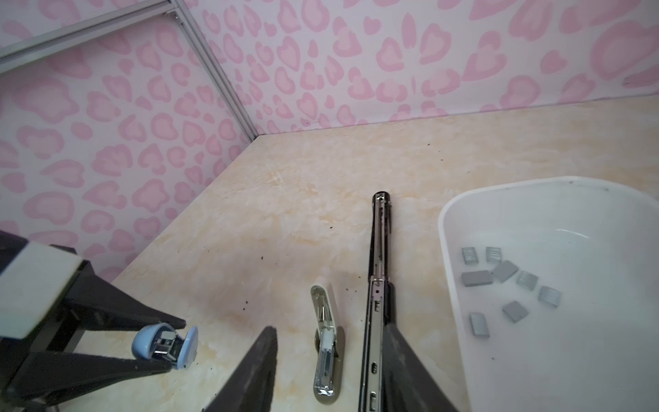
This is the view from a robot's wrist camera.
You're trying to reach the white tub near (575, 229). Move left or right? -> right
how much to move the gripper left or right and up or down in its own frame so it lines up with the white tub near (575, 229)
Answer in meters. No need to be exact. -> right 0.27 meters, down 0.04 meters
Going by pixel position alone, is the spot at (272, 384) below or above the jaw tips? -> below
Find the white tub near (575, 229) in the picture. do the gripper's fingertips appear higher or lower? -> lower
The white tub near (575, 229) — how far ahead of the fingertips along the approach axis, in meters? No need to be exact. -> 0.14 meters
